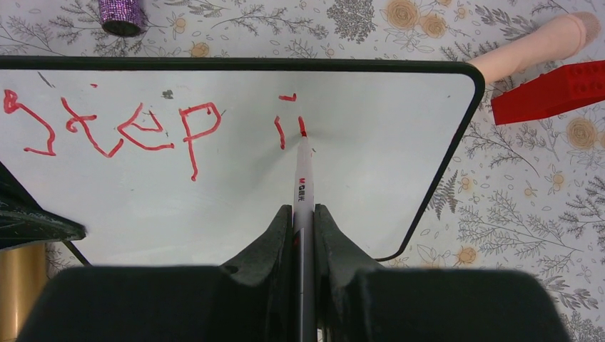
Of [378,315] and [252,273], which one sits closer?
[378,315]

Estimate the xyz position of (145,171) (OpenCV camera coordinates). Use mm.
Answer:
(-106, -2, 204)

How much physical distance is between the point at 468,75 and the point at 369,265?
14.0cm

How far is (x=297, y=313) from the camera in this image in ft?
0.293

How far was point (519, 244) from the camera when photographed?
35.1cm

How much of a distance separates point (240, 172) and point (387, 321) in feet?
0.608

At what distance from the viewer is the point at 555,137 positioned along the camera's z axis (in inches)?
14.43

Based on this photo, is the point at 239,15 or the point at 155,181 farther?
the point at 239,15

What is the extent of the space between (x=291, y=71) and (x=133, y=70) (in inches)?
3.13

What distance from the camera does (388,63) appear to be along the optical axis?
160 millimetres

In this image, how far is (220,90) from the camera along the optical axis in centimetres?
16.5

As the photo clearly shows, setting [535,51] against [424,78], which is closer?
[424,78]

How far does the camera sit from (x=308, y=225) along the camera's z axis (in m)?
0.122

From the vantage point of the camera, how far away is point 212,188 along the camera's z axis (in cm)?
21.8

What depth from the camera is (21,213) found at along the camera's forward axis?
0.209 metres

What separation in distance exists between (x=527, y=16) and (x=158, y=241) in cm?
48.9

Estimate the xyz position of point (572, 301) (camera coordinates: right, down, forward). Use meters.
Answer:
(0.306, 0.146, 0.350)
